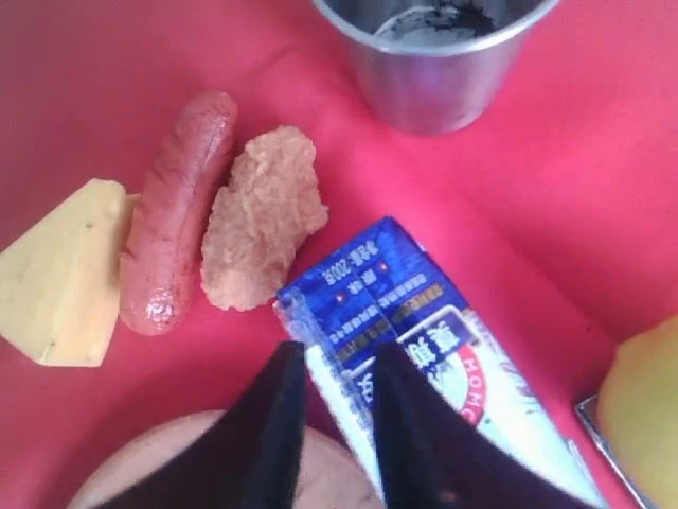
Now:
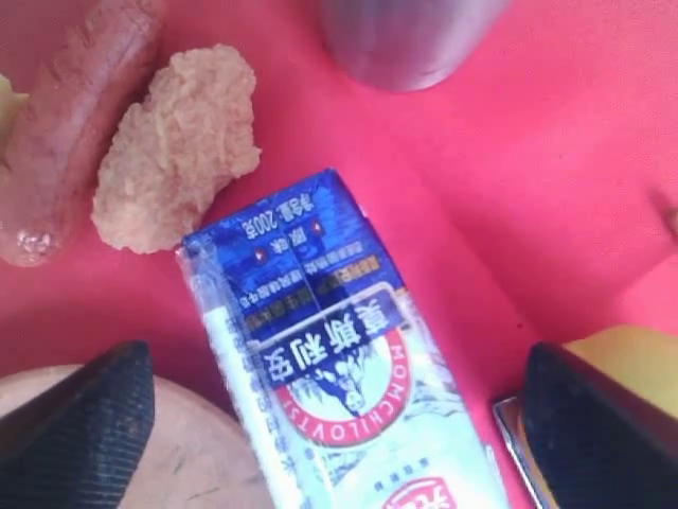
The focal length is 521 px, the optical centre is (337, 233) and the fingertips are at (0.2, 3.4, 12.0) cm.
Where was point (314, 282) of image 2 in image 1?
[388, 314]
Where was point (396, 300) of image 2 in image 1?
[463, 320]
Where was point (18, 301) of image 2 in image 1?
[151, 365]
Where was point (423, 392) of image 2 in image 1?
[498, 398]
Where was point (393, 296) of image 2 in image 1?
[459, 316]
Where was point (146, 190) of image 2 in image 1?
[241, 257]
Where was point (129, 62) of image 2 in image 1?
[214, 154]
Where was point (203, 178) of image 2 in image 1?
[285, 239]
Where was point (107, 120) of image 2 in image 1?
[203, 204]
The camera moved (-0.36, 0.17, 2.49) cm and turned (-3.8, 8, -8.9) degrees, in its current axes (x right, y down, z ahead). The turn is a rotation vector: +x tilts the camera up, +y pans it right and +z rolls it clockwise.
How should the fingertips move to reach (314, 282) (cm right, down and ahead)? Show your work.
In image 1: (388, 314)
Lens distortion: small
With the camera's turn undone = (388, 314) rotated by (3.8, -8, 8.9) degrees = (305, 280)
Parallax in x = 305 - 314 = -9 px, too small to triangulate
Depth ≈ 12.6 cm
Right of the camera = (x - centre x) * depth / focal length = (314 - 337) * 12.6 / 521 = -0.6 cm
Down from the camera = (y - centre y) * depth / focal length = (282 - 233) * 12.6 / 521 = 1.2 cm
Offset = (right, down, depth) - fingertips = (-0.6, 1.2, 12.6) - (0.2, 3.4, 12.0) = (-0.8, -2.2, 0.6) cm
Would closing now pinch that exact spot? no
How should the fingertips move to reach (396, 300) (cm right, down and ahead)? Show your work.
In image 1: (463, 320)
Lens distortion: small
With the camera's turn undone = (463, 320) rotated by (3.8, -8, 8.9) degrees = (376, 296)
Parallax in x = 376 - 396 = -20 px
Pixels from centre = 376 - 337 = 39 px
Depth = (focal length * move right - pixels from centre * move ahead) / parallax = (521 * (-0.36) - 39 * 2.49) / (-20) = (-187.56 - 97.11) / (-20) = -284.67 / (-20) = 14.2 cm
Right of the camera = (x - centre x) * depth / focal length = (396 - 337) * 14.2 / 521 = 1.6 cm
Down from the camera = (y - centre y) * depth / focal length = (300 - 233) * 14.2 / 521 = 1.8 cm
Offset = (right, down, depth) - fingertips = (1.6, 1.8, 14.2) - (0.2, 3.4, 12.0) = (1.4, -1.6, 2.2) cm
Would closing now pinch that exact spot? no
